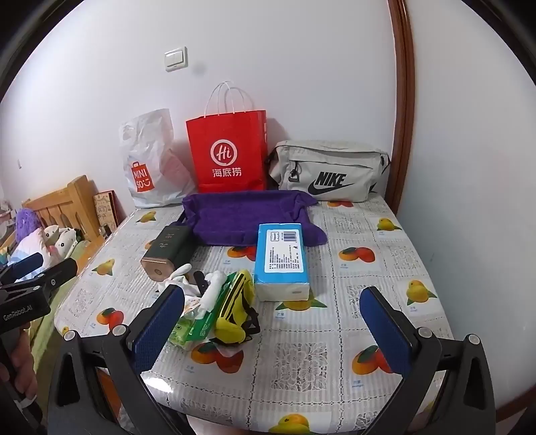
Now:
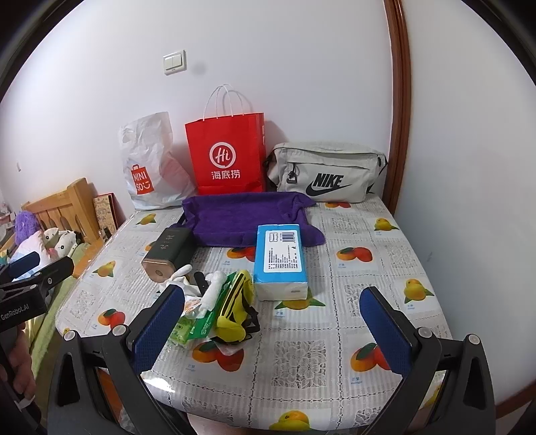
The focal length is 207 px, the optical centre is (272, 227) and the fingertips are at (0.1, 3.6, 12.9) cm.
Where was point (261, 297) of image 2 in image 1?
[261, 297]
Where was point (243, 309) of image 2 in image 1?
[243, 309]
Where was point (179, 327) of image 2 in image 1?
[178, 328]
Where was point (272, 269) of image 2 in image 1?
[273, 269]
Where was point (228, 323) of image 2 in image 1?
[227, 324]
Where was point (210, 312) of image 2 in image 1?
[209, 313]
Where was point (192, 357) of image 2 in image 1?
[190, 359]
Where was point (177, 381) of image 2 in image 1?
[175, 382]
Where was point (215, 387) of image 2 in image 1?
[214, 389]
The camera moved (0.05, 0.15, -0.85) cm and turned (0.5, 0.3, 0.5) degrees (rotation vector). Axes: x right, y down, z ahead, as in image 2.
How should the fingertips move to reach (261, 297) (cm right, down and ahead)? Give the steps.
Match in image 1: (261, 297)
Lens distortion: small
Without the rotation = (261, 297) rotated by (-0.5, -0.3, -0.5) degrees = (260, 299)
Disparity in y = 299 - 297 = 2 px, too small to triangulate
Estimated depth ≈ 34.8 cm
Right of the camera ≈ -2.0 cm
Down from the camera ≈ 12.2 cm
From the fingertips = (right, down, depth) - fingertips = (-2.0, 12.2, 34.8) - (0.1, 3.6, 12.9) = (-2.1, 8.6, 21.9) cm
Between the fingers? no
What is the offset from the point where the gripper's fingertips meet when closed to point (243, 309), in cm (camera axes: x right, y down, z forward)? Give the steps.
Match in image 1: (243, 309)
Lens distortion: small
Without the rotation = (243, 309) rotated by (-0.5, -0.3, -0.5) degrees = (243, 311)
Disparity in y = 311 - 309 = 2 px, too small to triangulate
Estimated depth ≈ 29.6 cm
Right of the camera ≈ -4.4 cm
Down from the camera ≈ 12.4 cm
From the fingertips = (right, down, depth) - fingertips = (-4.4, 12.4, 29.6) - (0.1, 3.6, 12.9) = (-4.5, 8.8, 16.7) cm
Between the fingers? no
